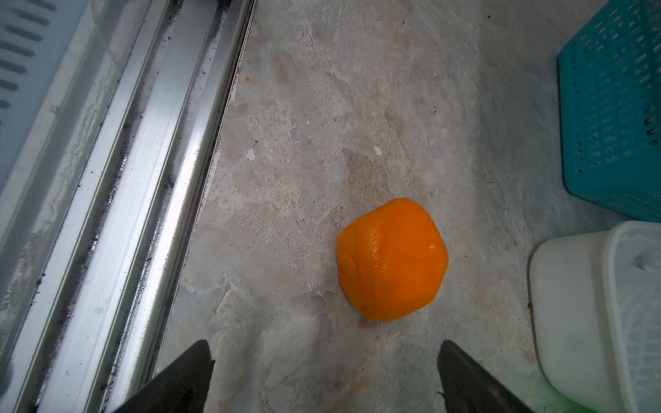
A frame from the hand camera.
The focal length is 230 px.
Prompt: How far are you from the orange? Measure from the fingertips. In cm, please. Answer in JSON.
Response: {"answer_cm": 7.1}

